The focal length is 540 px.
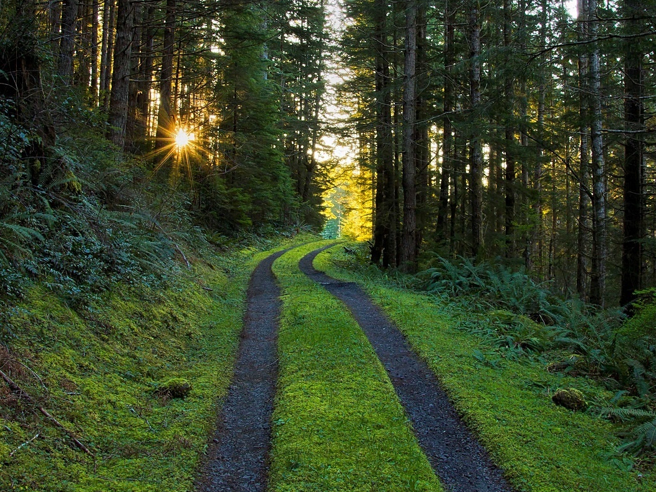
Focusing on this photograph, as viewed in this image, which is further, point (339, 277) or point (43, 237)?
point (339, 277)

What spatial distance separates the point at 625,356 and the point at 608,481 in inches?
127

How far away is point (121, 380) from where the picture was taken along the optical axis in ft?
22.3

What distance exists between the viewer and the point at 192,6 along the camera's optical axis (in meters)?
16.4

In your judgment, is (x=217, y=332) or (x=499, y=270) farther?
(x=499, y=270)

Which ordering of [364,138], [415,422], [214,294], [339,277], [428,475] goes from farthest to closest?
1. [364,138]
2. [339,277]
3. [214,294]
4. [415,422]
5. [428,475]

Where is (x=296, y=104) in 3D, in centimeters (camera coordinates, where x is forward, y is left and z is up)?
(4233, 241, 1137)

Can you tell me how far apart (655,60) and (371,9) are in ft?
31.9

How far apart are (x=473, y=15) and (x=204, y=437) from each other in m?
13.9

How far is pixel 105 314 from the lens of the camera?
8005 millimetres

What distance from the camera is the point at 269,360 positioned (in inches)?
338

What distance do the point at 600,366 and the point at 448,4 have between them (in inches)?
543

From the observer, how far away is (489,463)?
5438mm

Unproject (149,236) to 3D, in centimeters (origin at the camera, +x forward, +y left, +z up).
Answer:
(1220, 391, 28)

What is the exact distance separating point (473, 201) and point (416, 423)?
37.6 ft

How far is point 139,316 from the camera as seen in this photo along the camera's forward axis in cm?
883

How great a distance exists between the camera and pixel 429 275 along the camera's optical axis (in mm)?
15088

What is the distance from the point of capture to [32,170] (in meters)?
8.98

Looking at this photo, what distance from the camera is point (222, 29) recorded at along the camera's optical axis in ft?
54.7

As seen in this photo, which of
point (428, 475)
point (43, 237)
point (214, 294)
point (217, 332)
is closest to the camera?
point (428, 475)

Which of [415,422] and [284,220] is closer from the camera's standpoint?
[415,422]

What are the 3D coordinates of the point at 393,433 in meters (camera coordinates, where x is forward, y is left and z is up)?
(5.81, -0.69, -1.89)

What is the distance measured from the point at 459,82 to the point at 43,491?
15772mm
